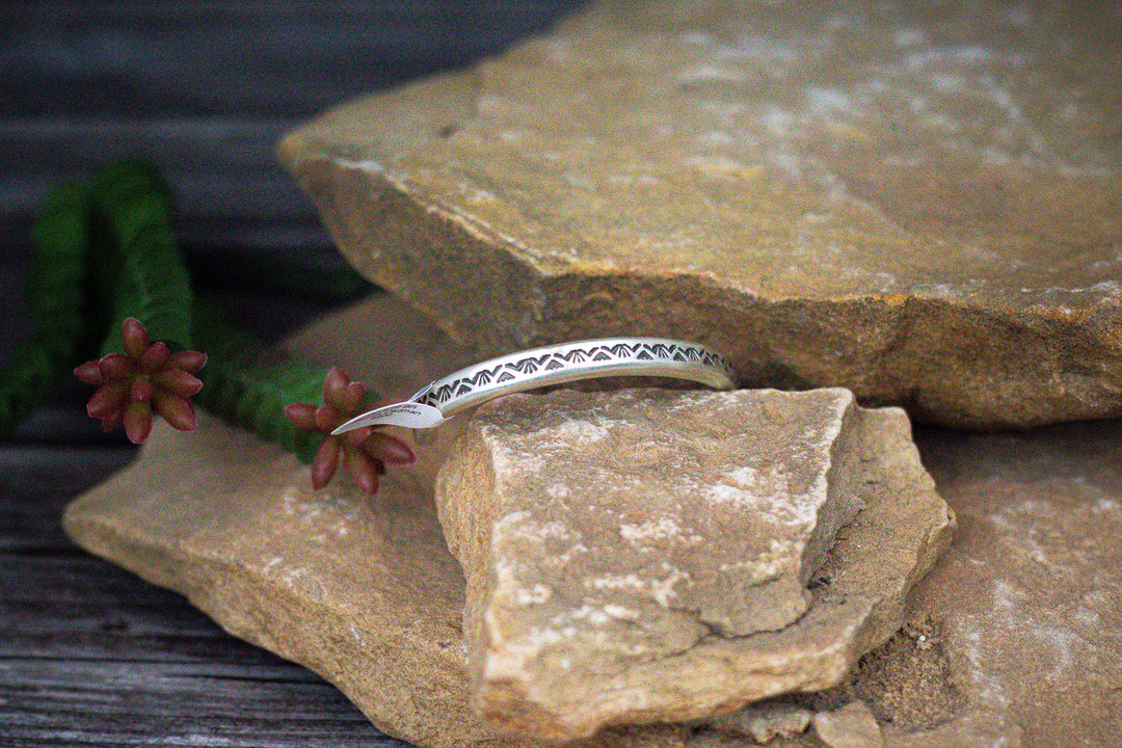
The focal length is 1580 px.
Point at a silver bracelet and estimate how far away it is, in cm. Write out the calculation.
Position in the image: (553, 371)
Endpoints: (331, 432), (725, 357)
Span in pixels = √((725 − 331)² + (432 − 357)²) = 401 px
Actual span ≈ 7.6 cm
Distance = focal length × actual span / span in pixels = 1580 × 7.6 / 401 = 29.9 cm
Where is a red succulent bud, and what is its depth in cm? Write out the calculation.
Position in the image: (142, 384)
Endpoints: (75, 376), (202, 383)
Span in pixels = √((202 − 75)² + (383 − 376)²) = 127 px
Actual span ≈ 2.5 cm
Distance = focal length × actual span / span in pixels = 1580 × 2.5 / 127 = 31.1 cm
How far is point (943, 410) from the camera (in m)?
0.332
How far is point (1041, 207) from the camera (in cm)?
34.6
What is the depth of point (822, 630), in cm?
27.5
